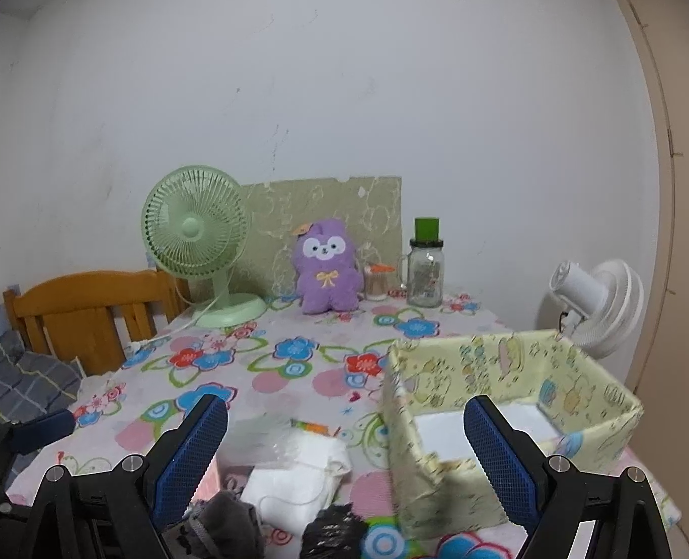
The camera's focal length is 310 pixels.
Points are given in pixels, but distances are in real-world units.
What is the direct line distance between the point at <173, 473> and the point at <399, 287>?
approx. 73.0 centimeters
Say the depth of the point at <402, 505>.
approx. 16.1 centimeters
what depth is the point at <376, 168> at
approx. 70.7 centimeters
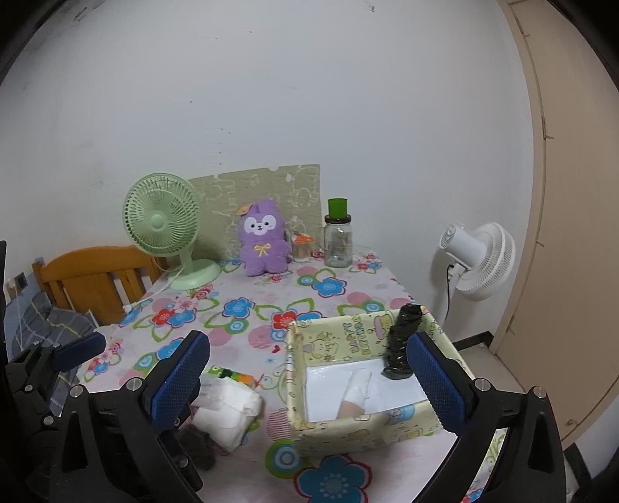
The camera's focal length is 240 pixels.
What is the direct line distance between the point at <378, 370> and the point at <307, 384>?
approx. 10.7 centimeters
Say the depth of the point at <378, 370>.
approx. 31.9 centimeters
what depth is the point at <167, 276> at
approx. 68.0 centimeters
